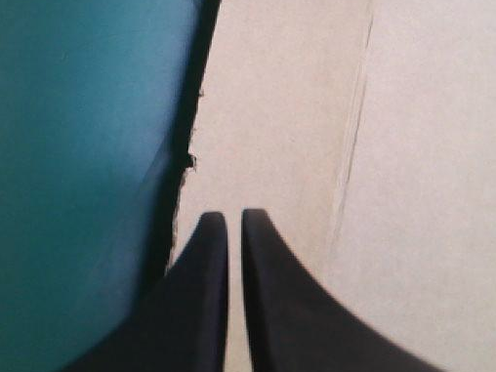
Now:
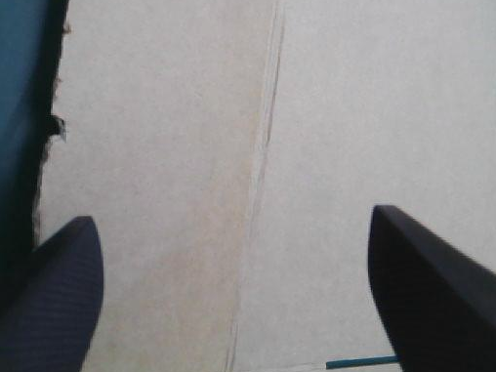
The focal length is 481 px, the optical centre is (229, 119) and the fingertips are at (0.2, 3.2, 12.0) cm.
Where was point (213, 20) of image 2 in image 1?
[305, 83]
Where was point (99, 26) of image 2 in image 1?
[222, 91]
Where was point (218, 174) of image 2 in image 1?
[304, 203]
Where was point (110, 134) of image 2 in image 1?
[226, 168]
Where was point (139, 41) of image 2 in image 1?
[249, 100]
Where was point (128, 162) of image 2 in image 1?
[237, 190]
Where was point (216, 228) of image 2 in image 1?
[302, 247]
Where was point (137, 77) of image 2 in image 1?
[246, 127]
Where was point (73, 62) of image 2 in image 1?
[204, 117]
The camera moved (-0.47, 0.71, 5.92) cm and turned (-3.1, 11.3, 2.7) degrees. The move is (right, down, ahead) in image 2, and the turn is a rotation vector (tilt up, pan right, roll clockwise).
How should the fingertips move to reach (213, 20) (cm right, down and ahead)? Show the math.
Match in image 1: (305, 83)
Lens distortion: small
Corrected for the turn = (305, 83) rotated by (3.1, -11.3, -2.7) degrees = (207, 56)
Shift in y = 56 - 20 = 36 px
Pixels from centre = 56 - 119 = -63 px
Depth = (focal length * move down - pixels from centre * move ahead) / shift = (481 * 0.71 - (-63) * 5.92) / 36 = (341.51 - (-372.96)) / 36 = 714.47 / 36 = 19.8 cm
Right of the camera = (x - centre x) * depth / focal length = (213 - 229) * 19.8 / 481 = -0.7 cm
Down from the camera = (y - centre y) * depth / focal length = (20 - 119) * 19.8 / 481 = -4.1 cm
Offset = (right, down, depth) - fingertips = (-0.7, -4.1, 19.8) - (0.2, 3.2, 12.0) = (-0.9, -7.3, 7.8) cm
Between the fingers? no
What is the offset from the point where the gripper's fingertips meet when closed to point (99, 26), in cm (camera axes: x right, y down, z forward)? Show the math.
Match in image 1: (222, 91)
Lens distortion: small
Corrected for the turn = (222, 91) rotated by (3.1, -11.3, -2.7) degrees = (123, 66)
Shift in y = 66 - 26 = 40 px
Pixels from centre = 66 - 119 = -53 px
Depth = (focal length * move down - pixels from centre * move ahead) / shift = (481 * 0.71 - (-53) * 5.92) / 40 = (341.51 - (-313.76)) / 40 = 655.27 / 40 = 16.4 cm
Right of the camera = (x - centre x) * depth / focal length = (99 - 229) * 16.4 / 481 = -4.4 cm
Down from the camera = (y - centre y) * depth / focal length = (26 - 119) * 16.4 / 481 = -3.2 cm
Offset = (right, down, depth) - fingertips = (-4.4, -3.2, 16.4) - (0.2, 3.2, 12.0) = (-4.6, -6.4, 4.4) cm
Between the fingers? no
